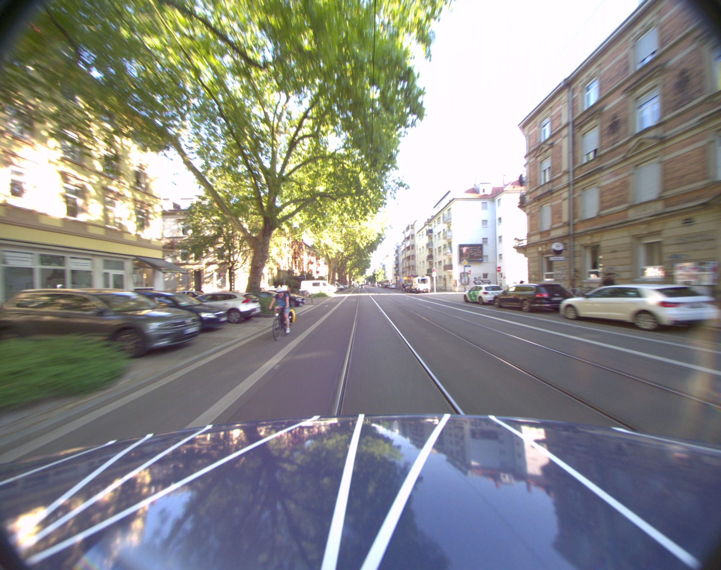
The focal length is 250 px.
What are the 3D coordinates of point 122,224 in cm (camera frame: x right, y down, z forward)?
(-1734, -457, 1833)

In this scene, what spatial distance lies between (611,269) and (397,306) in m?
12.8

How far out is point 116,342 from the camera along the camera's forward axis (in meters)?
5.92

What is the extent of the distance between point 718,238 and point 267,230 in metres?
21.1

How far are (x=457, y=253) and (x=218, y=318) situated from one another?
36.0m

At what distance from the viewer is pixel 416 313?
13.7 meters

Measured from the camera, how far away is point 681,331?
26.3 feet

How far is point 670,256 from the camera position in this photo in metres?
12.2

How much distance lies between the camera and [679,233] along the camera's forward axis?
11.8 m

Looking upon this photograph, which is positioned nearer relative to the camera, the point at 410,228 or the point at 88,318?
the point at 88,318

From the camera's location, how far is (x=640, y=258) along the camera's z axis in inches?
541

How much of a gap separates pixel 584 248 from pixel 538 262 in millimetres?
4026

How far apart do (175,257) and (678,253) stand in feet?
134

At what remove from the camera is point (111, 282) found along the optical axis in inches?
687

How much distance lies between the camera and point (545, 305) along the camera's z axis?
12.2 m

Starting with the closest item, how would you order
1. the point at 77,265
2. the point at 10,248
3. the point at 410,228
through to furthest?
the point at 10,248 → the point at 77,265 → the point at 410,228

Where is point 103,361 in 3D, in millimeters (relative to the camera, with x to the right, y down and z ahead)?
(-4847, 1383, 4748)

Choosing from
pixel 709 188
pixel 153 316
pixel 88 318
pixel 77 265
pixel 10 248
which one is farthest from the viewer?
pixel 77 265

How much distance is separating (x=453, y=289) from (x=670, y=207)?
29.1 m

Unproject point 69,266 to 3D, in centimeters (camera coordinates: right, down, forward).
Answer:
(-1726, -127, 1494)

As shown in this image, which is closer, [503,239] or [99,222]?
[99,222]

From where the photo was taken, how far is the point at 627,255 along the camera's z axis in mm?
14107

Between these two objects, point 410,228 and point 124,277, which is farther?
point 410,228
